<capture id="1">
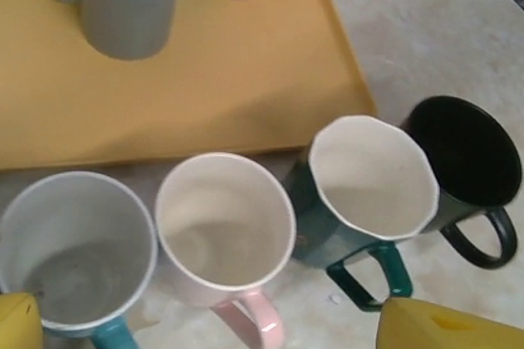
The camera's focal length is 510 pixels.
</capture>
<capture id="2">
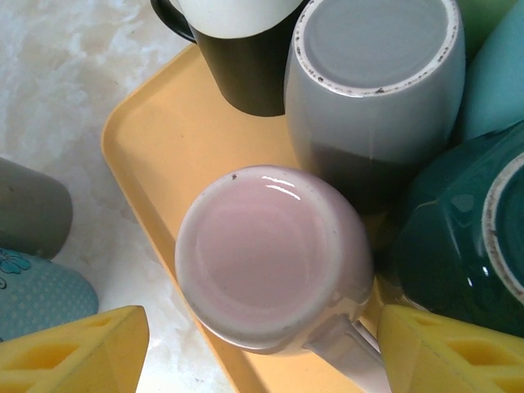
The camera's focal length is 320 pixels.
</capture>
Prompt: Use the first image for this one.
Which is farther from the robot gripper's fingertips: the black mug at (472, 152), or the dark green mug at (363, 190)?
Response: the black mug

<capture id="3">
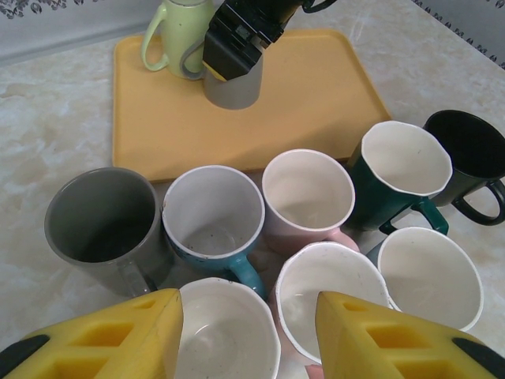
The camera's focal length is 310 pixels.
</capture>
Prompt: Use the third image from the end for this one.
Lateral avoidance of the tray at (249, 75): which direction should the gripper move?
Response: left

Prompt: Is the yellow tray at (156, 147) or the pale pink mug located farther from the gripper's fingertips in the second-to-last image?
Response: the yellow tray

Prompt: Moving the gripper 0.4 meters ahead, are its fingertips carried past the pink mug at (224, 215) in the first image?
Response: yep

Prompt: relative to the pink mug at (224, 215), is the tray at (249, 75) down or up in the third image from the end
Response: up

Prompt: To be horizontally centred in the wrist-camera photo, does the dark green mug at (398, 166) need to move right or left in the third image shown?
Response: left

